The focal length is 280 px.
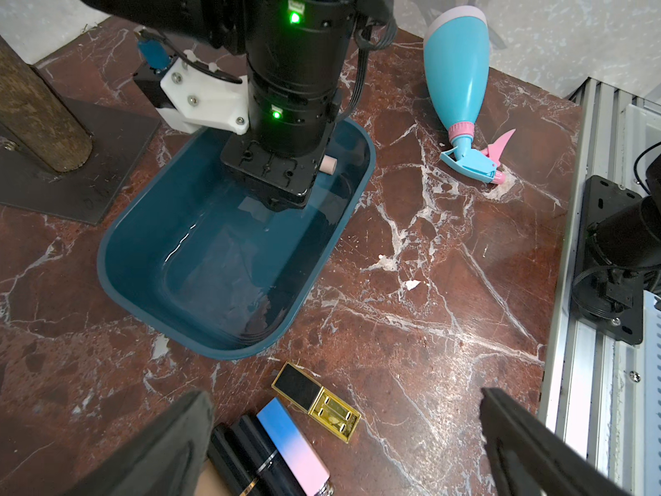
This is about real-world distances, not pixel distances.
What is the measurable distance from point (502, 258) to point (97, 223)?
443 mm

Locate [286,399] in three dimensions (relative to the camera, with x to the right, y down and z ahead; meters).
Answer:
(-0.038, 0.125, 0.249)

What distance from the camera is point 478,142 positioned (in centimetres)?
38.0

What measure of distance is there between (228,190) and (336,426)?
0.821 ft

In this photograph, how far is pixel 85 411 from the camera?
238mm

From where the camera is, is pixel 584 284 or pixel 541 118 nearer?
pixel 584 284

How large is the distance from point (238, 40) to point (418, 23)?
19.86 inches

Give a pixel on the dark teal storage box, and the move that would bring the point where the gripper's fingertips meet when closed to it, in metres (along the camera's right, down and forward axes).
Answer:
(129, 296), offset (-0.157, -0.015, 0.123)

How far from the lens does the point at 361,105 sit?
395mm

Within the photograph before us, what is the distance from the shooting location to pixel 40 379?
0.805ft

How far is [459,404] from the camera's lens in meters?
0.252

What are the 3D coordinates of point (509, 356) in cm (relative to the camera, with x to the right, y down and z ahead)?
(17.9, 10.1, 27.1)

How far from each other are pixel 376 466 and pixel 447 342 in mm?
122

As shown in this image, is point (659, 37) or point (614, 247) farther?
point (659, 37)

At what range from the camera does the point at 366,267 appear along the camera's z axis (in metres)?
0.300

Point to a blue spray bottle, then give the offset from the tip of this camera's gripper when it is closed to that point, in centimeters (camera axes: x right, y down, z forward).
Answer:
(459, 73), offset (16.0, -25.7, 24.8)

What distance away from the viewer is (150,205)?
0.253 metres

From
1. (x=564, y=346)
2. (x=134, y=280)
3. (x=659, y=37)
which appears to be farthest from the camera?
(x=659, y=37)

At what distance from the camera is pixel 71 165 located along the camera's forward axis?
0.315 metres
